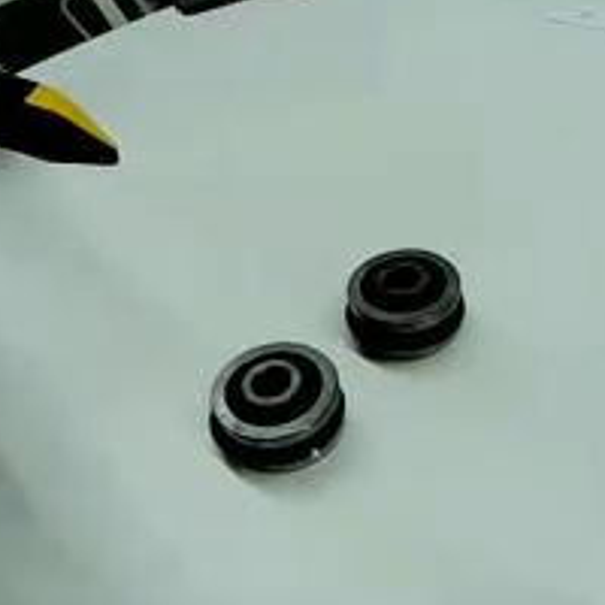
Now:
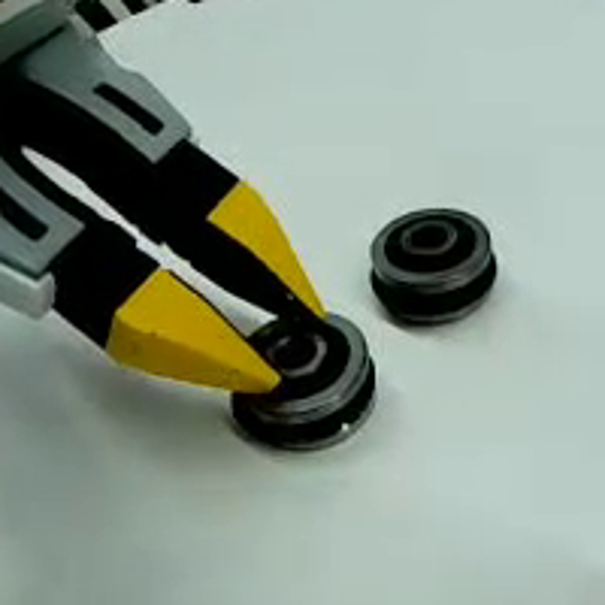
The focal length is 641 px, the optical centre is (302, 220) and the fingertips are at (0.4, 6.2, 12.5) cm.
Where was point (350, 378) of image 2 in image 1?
[322, 408]
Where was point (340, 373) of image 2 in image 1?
[312, 403]
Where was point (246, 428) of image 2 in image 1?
[222, 448]
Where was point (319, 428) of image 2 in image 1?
[290, 452]
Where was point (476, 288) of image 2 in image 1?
[446, 328]
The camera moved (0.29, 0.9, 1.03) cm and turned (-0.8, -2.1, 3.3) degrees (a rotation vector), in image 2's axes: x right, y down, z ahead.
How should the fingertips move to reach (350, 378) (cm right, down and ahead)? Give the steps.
Match in image 1: (322, 408)
Lens distortion: too large to triangulate
Depth ~ 17.3 cm
Right of the camera = (x - centre x) * depth / focal length = (350 - 302) * 17.3 / 641 = 1.3 cm
Down from the camera = (y - centre y) * depth / focal length = (378 - 220) * 17.3 / 641 = 4.3 cm
From the fingertips = (right, down, depth) - fingertips = (1.3, 4.3, 17.3) - (0.4, 6.2, 12.5) = (0.9, -1.9, 4.8) cm
If I closed now, would that point be between the fingertips? no
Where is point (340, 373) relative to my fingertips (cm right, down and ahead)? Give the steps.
Match in image 1: (312, 403)
Lens distortion: too large to triangulate
Depth ~ 17.5 cm
Right of the camera = (x - centre x) * depth / focal length = (340 - 302) * 17.5 / 641 = 1.0 cm
Down from the camera = (y - centre y) * depth / focal length = (373 - 220) * 17.5 / 641 = 4.2 cm
From the fingertips = (right, down, depth) - fingertips = (1.0, 4.2, 17.5) - (0.4, 6.2, 12.5) = (0.6, -2.0, 5.0) cm
If I closed now, would that point be between the fingertips? no
